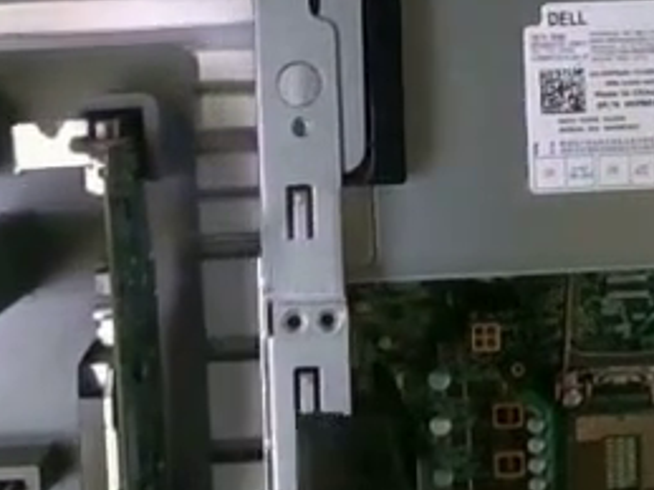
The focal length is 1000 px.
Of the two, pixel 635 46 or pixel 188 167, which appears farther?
pixel 188 167

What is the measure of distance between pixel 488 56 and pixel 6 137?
0.691 ft

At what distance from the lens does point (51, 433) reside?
0.376 m

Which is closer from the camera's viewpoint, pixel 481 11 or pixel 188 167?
pixel 481 11

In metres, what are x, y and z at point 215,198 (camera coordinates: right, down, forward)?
(-0.042, -0.018, 0.378)

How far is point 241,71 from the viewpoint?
37.2 centimetres

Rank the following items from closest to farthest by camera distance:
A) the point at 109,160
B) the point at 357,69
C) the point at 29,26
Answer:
the point at 357,69, the point at 109,160, the point at 29,26

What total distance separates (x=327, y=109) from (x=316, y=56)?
0.011m

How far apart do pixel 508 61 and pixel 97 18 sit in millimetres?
197

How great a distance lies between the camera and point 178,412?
1.261ft

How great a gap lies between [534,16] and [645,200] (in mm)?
49

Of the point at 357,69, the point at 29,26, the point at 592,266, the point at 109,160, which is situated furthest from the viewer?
the point at 29,26

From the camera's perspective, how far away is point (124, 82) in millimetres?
368

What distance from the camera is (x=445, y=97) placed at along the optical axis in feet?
0.730

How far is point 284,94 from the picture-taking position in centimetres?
20.6

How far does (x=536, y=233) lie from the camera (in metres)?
0.228

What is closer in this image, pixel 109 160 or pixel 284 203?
pixel 284 203

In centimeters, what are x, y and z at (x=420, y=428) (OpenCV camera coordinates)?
(3.4, 6.7, 37.9)

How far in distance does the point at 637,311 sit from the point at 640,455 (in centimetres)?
5.4

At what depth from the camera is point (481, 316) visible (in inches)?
14.58

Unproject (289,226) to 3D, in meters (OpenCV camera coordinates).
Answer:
(-0.008, -0.004, 0.209)

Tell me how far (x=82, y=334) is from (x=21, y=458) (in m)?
0.048

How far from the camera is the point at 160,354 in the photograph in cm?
35.6
